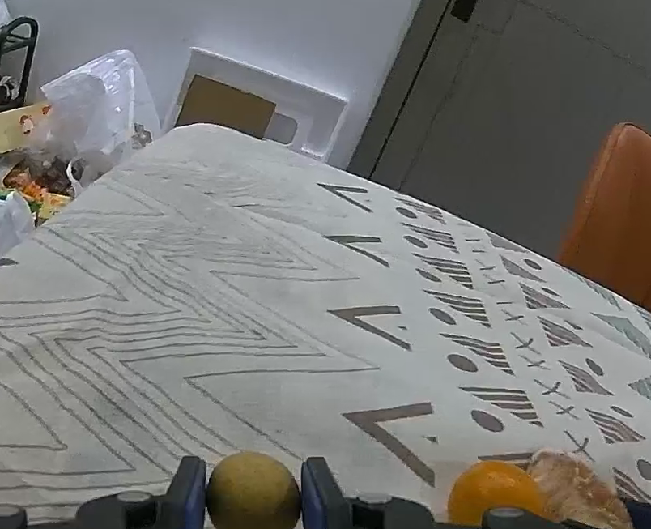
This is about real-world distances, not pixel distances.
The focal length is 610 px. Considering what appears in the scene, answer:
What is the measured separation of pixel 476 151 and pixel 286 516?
166.7 cm

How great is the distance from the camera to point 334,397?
242 mm

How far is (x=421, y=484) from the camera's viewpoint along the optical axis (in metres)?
0.222

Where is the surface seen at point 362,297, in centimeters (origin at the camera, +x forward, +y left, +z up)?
(32.9, -2.0, -1.8)

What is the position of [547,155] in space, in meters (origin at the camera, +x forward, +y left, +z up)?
(1.684, -0.659, 0.329)

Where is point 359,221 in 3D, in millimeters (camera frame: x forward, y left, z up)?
(419, -24, 30)

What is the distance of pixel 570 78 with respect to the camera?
157.7 centimetres

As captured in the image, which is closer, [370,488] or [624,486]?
[370,488]

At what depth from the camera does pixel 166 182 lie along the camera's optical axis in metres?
0.356

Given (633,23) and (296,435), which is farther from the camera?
(633,23)

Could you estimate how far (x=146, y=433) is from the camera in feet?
0.622

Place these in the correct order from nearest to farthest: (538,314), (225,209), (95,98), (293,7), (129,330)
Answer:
(129,330) → (225,209) → (538,314) → (95,98) → (293,7)

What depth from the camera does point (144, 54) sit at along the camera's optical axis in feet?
5.189

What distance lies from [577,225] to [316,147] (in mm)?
1072

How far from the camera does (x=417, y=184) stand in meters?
1.739

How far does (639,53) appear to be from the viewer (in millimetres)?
1524

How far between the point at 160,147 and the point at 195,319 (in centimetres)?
19.6

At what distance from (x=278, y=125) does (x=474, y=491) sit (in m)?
1.534

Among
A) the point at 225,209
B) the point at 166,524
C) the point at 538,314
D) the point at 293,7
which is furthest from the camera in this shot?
the point at 293,7

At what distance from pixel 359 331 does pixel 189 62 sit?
1447 mm

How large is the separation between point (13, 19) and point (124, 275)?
5.459 feet

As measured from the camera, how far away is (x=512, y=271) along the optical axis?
1.536ft

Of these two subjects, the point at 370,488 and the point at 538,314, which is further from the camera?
the point at 538,314
